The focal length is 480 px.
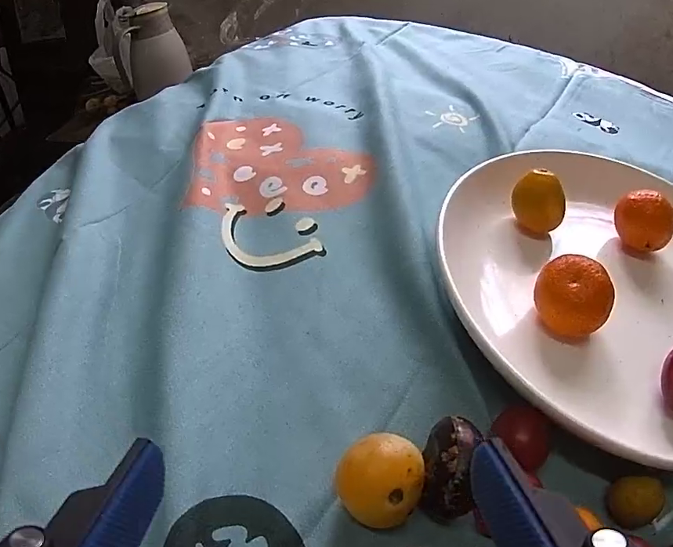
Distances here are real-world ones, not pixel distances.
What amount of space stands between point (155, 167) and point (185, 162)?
0.029 m

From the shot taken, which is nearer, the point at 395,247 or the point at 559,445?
the point at 559,445

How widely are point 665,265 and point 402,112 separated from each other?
0.249m

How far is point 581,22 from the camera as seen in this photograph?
0.847 meters

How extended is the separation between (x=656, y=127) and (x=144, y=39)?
90.9 centimetres

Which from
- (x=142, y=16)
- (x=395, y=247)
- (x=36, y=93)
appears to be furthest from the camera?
(x=36, y=93)

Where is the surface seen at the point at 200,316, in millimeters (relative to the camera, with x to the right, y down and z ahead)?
(-75, 23, 259)

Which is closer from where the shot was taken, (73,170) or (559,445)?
(559,445)

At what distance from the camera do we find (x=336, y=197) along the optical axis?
1.075ft

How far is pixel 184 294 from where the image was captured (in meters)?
0.268

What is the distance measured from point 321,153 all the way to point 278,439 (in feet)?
0.743

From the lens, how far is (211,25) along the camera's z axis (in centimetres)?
123.8

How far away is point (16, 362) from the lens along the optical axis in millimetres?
238

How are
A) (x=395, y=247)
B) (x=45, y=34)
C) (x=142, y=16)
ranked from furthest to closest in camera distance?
(x=45, y=34) > (x=142, y=16) > (x=395, y=247)

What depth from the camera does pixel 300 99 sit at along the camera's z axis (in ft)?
1.442

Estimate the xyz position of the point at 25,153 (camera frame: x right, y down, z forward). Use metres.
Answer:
(-1.081, -0.446, 1.405)

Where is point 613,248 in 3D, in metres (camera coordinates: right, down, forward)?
(0.192, -0.021, 0.296)

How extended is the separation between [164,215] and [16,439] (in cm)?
18.0

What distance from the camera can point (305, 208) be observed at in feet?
1.056

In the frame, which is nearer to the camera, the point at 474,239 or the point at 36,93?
the point at 474,239

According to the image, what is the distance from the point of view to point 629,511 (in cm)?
16.5

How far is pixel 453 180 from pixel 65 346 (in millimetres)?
283

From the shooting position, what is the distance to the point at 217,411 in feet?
0.723
